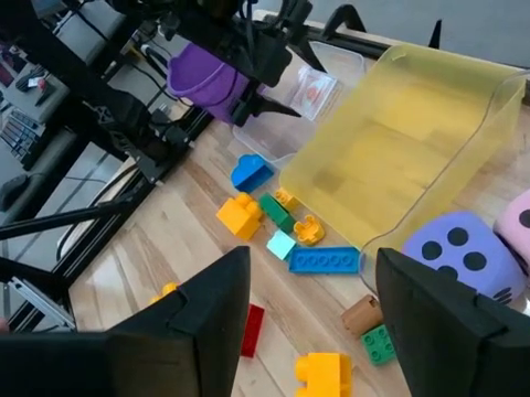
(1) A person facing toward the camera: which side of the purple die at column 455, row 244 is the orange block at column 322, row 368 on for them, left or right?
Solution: Right
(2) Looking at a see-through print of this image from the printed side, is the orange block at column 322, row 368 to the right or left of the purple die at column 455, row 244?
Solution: Left
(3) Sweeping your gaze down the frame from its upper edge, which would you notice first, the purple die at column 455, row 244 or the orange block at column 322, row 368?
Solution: The purple die
